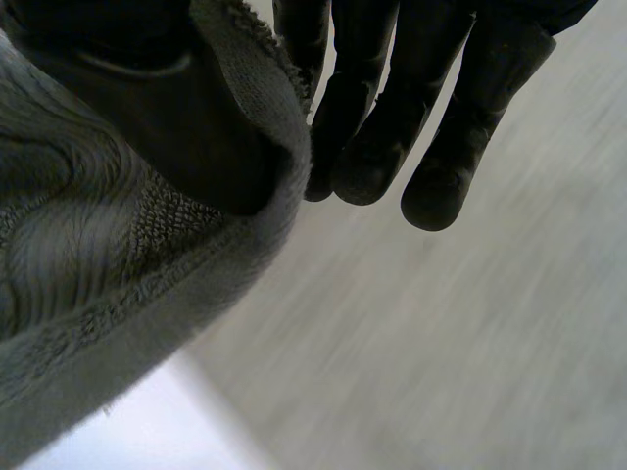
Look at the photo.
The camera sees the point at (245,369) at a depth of 22.7 inches.
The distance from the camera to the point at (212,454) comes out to 19.8 inches.
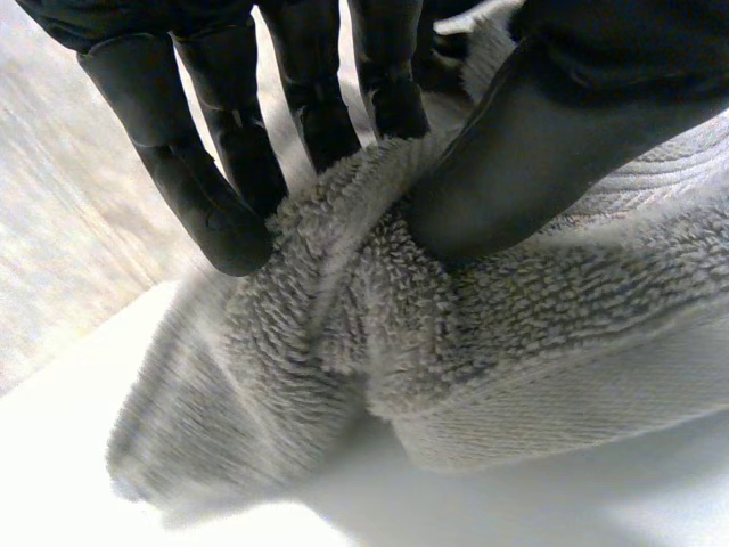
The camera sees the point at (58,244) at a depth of 22.5 inches.
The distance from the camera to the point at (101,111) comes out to 23.2 inches.
